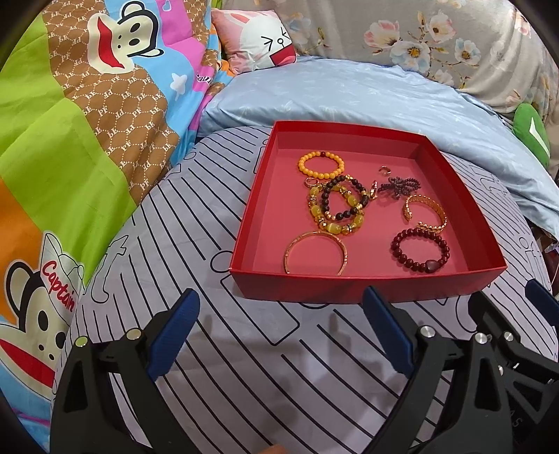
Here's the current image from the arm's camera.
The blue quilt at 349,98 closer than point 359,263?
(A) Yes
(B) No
B
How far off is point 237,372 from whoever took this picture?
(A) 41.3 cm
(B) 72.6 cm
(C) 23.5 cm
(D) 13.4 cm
D
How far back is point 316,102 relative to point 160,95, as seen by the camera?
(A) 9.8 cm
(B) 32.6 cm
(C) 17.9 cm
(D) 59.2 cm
A
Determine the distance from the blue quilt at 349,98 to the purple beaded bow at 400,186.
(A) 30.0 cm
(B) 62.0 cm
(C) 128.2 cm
A
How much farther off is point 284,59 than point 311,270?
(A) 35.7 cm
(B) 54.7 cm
B
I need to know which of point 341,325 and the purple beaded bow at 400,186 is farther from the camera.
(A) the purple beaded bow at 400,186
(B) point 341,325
A
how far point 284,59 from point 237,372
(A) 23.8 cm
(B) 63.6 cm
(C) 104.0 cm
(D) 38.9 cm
C
